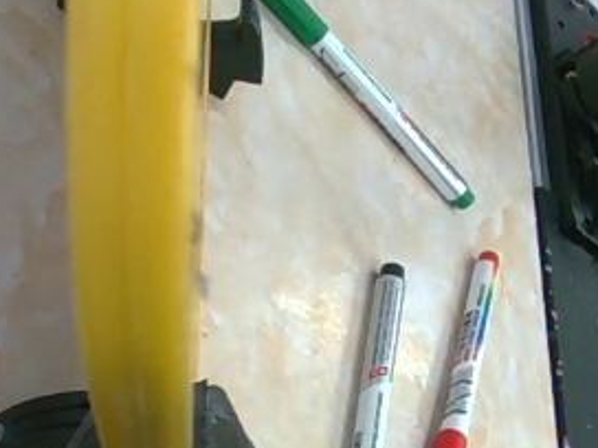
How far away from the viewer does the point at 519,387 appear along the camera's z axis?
0.411 metres

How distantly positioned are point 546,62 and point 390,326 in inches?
10.28

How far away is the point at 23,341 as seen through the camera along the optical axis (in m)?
0.237

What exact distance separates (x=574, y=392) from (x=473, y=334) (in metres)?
0.083

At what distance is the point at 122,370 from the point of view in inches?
2.77

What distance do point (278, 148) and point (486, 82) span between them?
0.612 ft

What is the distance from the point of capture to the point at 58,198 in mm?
264

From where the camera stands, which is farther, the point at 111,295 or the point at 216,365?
the point at 216,365

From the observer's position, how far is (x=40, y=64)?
0.915ft

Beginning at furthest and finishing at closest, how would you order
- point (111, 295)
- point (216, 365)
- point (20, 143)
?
point (216, 365), point (20, 143), point (111, 295)

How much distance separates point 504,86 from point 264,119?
8.09 inches

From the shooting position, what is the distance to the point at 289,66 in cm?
37.9

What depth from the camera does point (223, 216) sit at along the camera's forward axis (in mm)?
316

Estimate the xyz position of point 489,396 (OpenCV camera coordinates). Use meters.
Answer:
(0.074, 0.070, 0.392)

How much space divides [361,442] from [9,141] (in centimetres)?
14.8

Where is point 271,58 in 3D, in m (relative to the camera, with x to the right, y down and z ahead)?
(-0.012, -0.063, 0.373)

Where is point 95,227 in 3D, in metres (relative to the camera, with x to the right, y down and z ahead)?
(-0.015, 0.000, 0.066)

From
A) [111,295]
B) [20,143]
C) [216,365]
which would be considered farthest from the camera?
[216,365]

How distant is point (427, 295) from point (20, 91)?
188mm

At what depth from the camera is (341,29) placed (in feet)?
1.380

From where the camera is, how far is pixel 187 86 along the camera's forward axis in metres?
0.067

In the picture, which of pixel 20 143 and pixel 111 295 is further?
pixel 20 143
